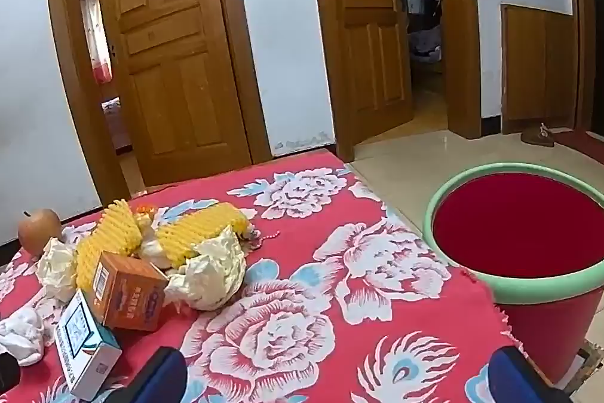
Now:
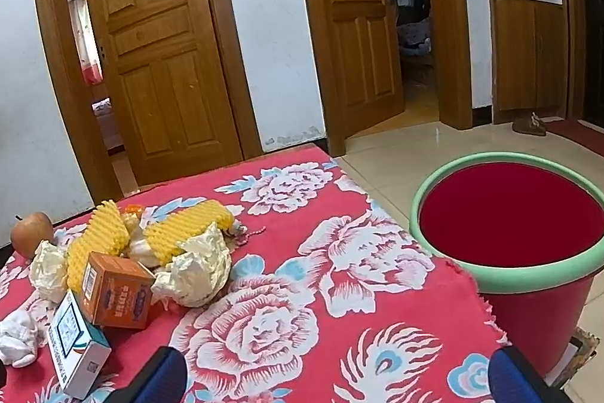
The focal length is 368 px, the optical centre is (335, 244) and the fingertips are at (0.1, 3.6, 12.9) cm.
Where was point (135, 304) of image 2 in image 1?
[147, 305]
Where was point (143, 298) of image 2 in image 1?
[155, 299]
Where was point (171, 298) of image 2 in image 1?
[183, 300]
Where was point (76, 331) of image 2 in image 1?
[85, 331]
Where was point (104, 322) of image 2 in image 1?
[115, 323]
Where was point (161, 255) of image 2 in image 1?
[173, 257]
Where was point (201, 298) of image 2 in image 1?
[214, 301]
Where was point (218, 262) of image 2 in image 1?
[233, 265]
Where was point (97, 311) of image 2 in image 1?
[107, 312]
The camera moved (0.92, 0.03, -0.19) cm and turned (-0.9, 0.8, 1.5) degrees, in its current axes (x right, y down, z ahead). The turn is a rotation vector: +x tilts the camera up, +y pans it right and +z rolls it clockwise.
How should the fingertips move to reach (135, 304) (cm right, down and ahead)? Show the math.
Match in image 1: (147, 305)
Lens distortion: too large to triangulate
Depth ≈ 24.7 cm
Right of the camera ≈ -15.2 cm
Down from the camera ≈ 4.5 cm
From the fingertips = (right, down, depth) − fingertips = (-15.2, 4.5, 24.7) − (0.1, 3.6, 12.9) = (-15.3, 0.9, 11.8) cm
Between the fingers? no
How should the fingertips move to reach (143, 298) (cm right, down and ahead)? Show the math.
Match in image 1: (155, 299)
Lens distortion: too large to triangulate
Depth ≈ 25.1 cm
Right of the camera ≈ -14.7 cm
Down from the camera ≈ 4.1 cm
From the fingertips = (right, down, depth) − fingertips = (-14.7, 4.1, 25.1) − (0.1, 3.6, 12.9) = (-14.8, 0.5, 12.2) cm
Between the fingers? no
